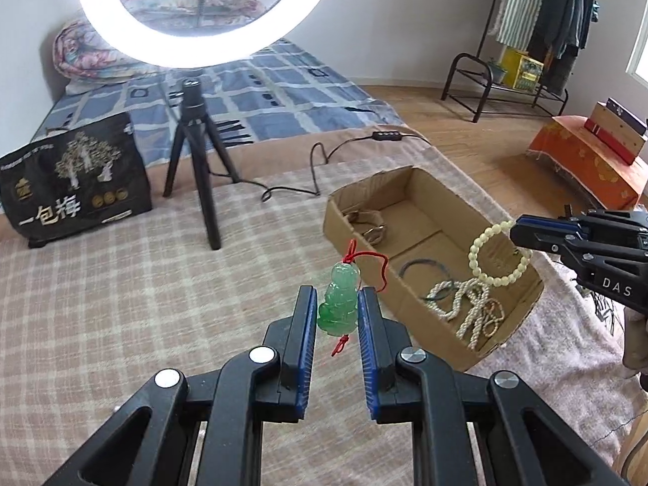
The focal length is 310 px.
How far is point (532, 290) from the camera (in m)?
0.329
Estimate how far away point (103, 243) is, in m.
0.328
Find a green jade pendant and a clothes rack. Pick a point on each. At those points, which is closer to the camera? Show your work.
Green jade pendant: at (337, 318), depth ≈ 11.5 cm
Clothes rack: at (482, 76), depth ≈ 169.3 cm
Comparison: 11.5 < 169.3
Closer: green jade pendant
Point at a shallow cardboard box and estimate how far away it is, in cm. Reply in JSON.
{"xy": [429, 223], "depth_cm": 44.4}
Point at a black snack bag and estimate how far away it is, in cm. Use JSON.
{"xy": [76, 180], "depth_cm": 29.4}
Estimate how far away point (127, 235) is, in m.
0.346
